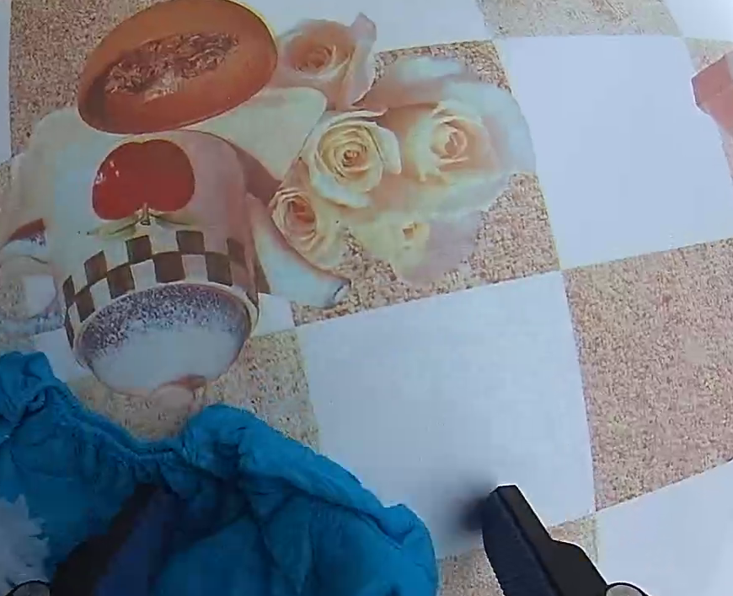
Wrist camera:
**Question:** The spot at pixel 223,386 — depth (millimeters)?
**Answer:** Roughly 115 mm.

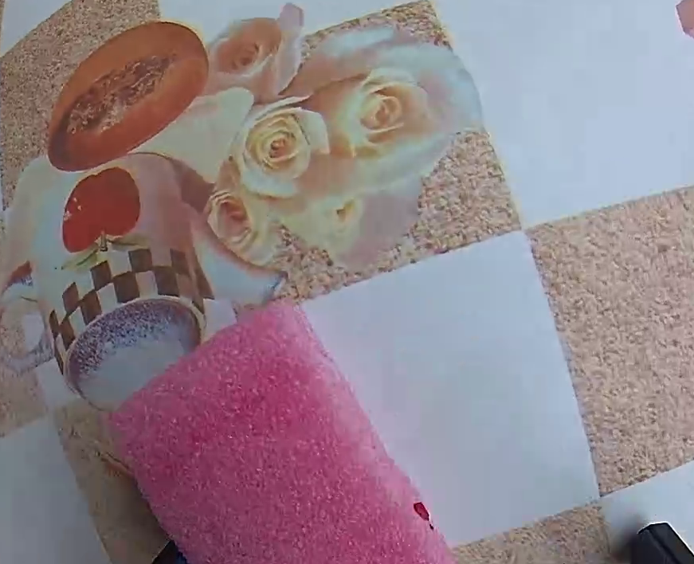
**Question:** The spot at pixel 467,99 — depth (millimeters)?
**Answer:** Roughly 103 mm.

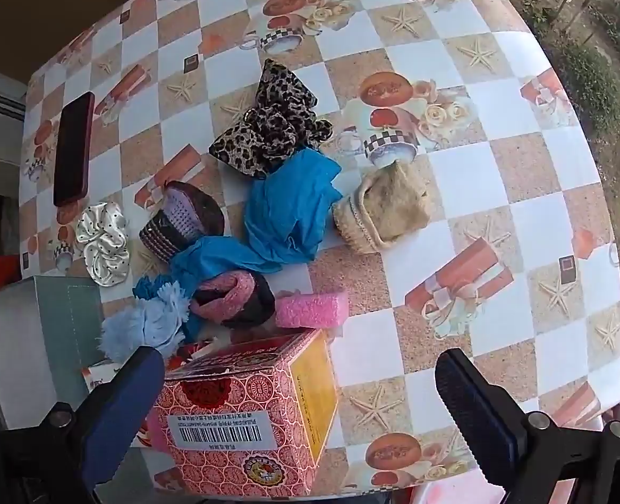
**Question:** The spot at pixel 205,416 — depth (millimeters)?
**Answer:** Roughly 146 mm.

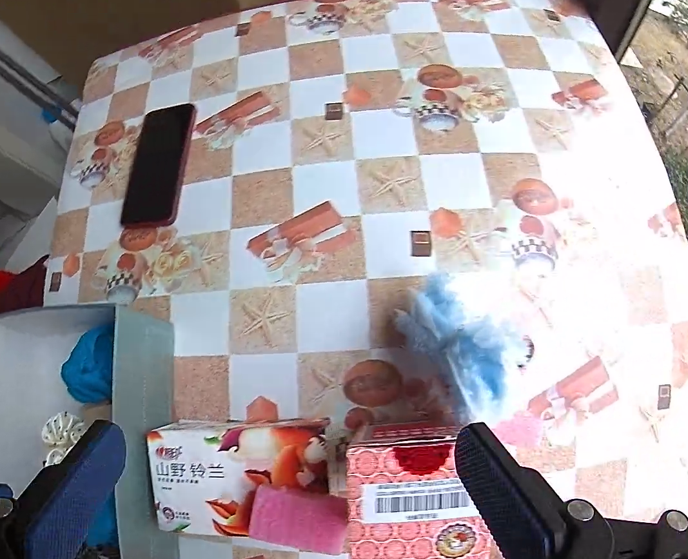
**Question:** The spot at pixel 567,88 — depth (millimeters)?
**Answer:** Roughly 395 mm.

